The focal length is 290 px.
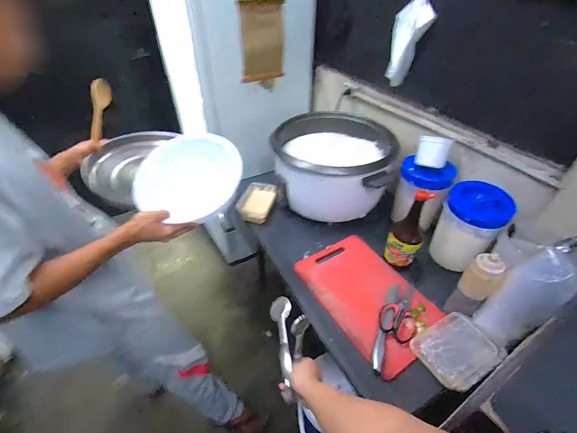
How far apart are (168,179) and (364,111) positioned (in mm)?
854

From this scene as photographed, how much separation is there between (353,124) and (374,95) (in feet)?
0.429

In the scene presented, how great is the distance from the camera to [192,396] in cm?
99.4

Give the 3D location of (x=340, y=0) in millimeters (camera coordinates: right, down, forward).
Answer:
(206, -860, 1158)

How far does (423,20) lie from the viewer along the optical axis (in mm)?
914

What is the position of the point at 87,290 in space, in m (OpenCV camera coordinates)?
(-0.471, 0.173, 0.680)

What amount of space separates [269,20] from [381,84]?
0.501 metres

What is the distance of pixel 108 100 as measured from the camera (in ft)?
3.395

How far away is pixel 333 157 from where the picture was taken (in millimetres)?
956

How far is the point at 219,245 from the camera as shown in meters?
1.796

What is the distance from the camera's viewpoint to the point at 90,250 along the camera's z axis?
0.567 m

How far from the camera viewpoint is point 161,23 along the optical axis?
1413 mm

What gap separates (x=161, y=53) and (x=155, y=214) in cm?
126.5

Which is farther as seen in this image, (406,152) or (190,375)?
(406,152)

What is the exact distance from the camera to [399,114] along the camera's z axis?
108.2cm

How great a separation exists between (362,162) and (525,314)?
54.1 cm

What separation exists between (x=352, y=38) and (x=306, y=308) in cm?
105.8

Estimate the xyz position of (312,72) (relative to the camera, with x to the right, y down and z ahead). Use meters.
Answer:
(0.117, -0.698, 1.413)

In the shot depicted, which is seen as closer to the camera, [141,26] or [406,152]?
[406,152]

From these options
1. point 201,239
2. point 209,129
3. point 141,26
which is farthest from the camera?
point 201,239

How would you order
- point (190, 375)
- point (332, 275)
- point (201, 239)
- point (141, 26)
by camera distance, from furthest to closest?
1. point (201, 239)
2. point (141, 26)
3. point (190, 375)
4. point (332, 275)

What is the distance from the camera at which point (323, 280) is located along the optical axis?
868 millimetres
